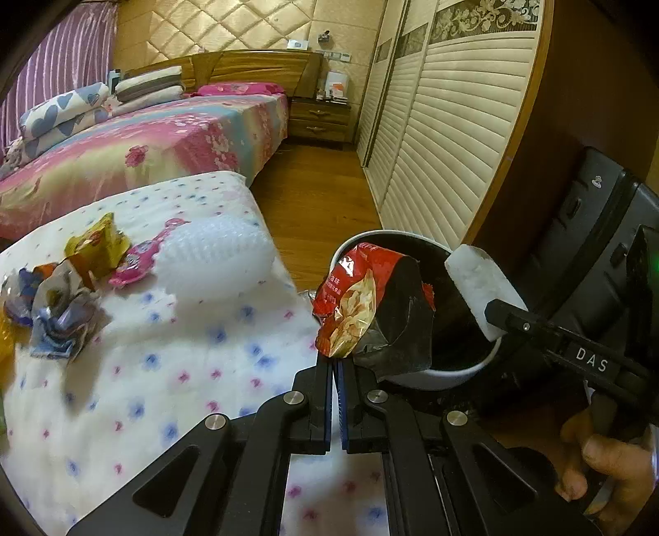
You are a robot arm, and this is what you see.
the spot at (274, 309) → the dotted white bedspread @ (185, 371) length ... 8.0 cm.
white trash bin pixel ... (453, 373)
the pink wrapper z-depth ... 18.4 cm.
